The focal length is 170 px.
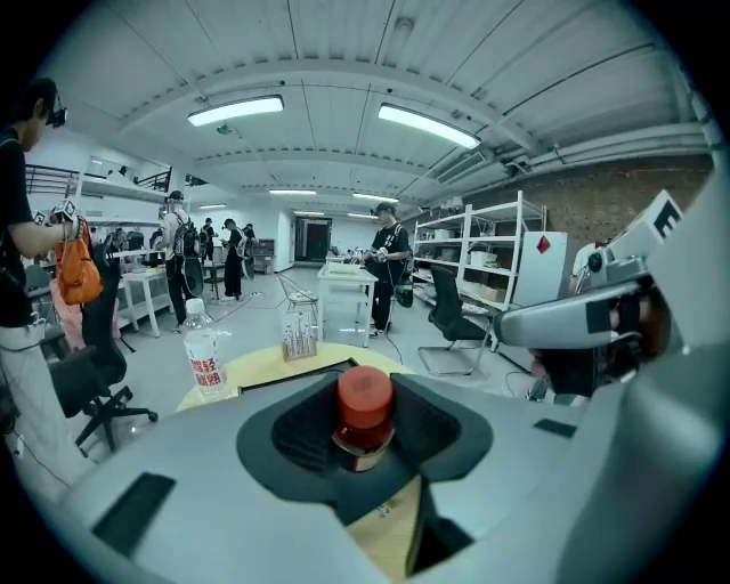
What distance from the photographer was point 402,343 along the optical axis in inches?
79.46

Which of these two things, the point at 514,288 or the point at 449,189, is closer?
the point at 514,288

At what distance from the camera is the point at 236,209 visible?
4404 millimetres

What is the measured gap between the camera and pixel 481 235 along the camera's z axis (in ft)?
7.270

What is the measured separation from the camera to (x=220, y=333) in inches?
66.62

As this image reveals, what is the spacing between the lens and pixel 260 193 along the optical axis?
4.187 meters

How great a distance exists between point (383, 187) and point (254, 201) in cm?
388.5

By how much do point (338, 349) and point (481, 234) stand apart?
2.693 meters

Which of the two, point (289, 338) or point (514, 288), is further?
point (514, 288)

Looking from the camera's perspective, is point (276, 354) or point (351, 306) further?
point (351, 306)

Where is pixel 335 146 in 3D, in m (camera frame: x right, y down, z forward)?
(-0.499, -2.546, 2.469)

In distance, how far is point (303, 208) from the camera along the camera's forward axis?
4816 mm

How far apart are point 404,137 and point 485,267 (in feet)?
7.500

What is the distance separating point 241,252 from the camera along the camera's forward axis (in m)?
2.748

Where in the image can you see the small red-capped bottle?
[366,403]

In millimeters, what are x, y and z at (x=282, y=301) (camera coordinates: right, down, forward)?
(-1537, 193, 3036)

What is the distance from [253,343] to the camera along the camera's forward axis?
65.51 inches

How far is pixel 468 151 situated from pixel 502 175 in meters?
0.977
